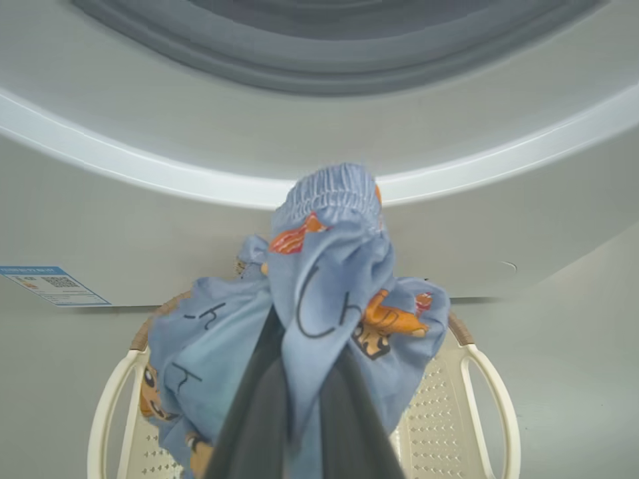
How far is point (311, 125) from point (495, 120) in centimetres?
11.9

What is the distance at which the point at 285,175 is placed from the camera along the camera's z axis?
23.4cm

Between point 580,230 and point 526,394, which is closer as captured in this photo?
point 580,230

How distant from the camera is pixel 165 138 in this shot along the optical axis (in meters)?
0.195

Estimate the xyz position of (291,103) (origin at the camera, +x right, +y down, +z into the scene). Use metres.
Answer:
(-0.018, -0.083, 0.201)

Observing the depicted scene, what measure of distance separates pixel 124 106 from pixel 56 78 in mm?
33

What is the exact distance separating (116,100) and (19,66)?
1.75 inches

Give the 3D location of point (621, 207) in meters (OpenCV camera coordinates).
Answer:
(0.238, -0.025, 0.265)

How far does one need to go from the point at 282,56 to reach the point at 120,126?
0.102 m

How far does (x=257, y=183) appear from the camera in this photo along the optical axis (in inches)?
8.86

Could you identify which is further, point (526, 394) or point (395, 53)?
point (526, 394)

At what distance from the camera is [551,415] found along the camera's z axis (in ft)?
1.578

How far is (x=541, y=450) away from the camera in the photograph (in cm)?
46.2

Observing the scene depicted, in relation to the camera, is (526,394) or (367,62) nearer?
(367,62)

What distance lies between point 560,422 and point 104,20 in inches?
26.87

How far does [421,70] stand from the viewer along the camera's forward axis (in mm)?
195

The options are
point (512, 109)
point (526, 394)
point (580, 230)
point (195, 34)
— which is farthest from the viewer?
point (526, 394)

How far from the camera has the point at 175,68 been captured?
0.170 metres

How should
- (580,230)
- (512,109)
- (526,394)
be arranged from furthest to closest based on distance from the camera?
(526,394), (580,230), (512,109)

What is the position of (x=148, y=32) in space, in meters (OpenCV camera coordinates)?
(-0.083, -0.101, 0.154)

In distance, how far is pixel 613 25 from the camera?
0.176 m

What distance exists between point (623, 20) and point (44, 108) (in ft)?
1.024

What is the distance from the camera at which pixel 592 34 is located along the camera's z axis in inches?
7.11
